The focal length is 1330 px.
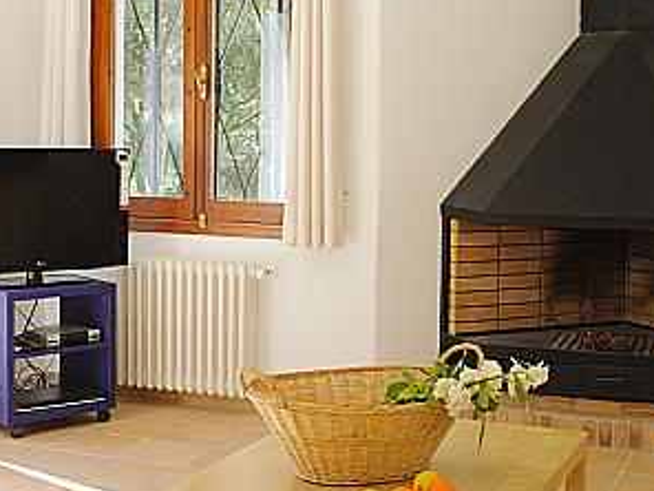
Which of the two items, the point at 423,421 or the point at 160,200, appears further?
the point at 160,200

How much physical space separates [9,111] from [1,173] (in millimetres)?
608

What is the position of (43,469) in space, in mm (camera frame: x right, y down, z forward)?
(-1050, 827, 4963)

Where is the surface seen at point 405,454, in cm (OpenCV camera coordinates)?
(19, 50, 323)

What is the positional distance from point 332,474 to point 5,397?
2.53 m

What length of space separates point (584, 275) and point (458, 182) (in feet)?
2.55

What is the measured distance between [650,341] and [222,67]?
2.21 m

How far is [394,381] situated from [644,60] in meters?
2.55

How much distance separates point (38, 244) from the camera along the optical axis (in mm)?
5535

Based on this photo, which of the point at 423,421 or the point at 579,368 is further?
the point at 579,368

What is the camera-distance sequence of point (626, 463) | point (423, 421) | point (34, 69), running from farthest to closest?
point (34, 69), point (626, 463), point (423, 421)

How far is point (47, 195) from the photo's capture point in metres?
5.55

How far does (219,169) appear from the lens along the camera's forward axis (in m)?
6.01

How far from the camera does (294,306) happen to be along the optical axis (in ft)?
19.1

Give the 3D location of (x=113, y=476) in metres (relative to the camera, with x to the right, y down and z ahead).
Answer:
(-0.78, 0.84, 4.89)

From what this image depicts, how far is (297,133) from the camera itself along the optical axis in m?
5.60

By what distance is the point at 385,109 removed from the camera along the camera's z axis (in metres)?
5.58

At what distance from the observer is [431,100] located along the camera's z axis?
5.63m

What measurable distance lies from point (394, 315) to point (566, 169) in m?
0.96

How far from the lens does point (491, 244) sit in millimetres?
5676

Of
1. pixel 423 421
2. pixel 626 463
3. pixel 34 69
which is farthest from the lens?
pixel 34 69

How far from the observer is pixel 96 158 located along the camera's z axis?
18.6ft
